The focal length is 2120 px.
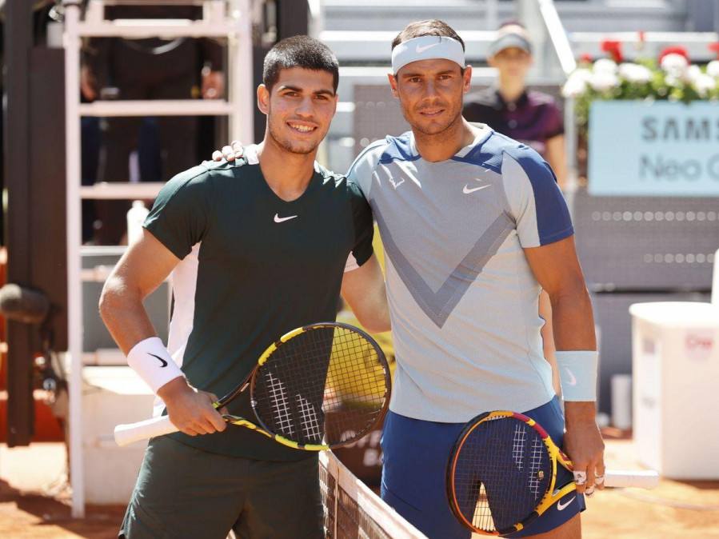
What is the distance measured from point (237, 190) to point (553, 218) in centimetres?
86

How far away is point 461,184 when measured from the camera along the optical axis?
594cm

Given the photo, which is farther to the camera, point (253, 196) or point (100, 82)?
point (100, 82)

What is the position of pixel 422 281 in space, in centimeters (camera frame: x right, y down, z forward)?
(18, 3, 596)

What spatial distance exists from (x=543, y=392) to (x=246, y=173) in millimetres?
1061

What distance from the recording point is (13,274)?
11953mm

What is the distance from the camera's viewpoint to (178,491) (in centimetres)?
559

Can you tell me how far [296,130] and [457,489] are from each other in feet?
3.47

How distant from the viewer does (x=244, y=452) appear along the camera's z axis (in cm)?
563

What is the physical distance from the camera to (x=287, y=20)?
1159 centimetres

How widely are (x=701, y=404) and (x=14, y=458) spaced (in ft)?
14.6

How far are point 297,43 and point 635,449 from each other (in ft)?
27.9

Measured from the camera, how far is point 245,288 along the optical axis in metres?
5.60

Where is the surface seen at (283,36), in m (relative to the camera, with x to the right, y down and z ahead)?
(-0.42, -1.28, 11.63)

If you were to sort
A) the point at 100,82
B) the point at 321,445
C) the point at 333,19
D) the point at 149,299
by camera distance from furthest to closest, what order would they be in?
the point at 333,19 → the point at 100,82 → the point at 149,299 → the point at 321,445

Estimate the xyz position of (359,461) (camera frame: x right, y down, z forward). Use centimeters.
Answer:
(0, 109, 1200)

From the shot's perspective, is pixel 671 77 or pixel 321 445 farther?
pixel 671 77

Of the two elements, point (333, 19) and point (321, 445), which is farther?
point (333, 19)

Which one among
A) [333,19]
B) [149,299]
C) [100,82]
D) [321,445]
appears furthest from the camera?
[333,19]

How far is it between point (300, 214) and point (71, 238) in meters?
5.19

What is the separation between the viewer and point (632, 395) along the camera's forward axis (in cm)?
1609

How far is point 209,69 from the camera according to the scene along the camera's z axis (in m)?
14.9

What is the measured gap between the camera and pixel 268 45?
38.4ft
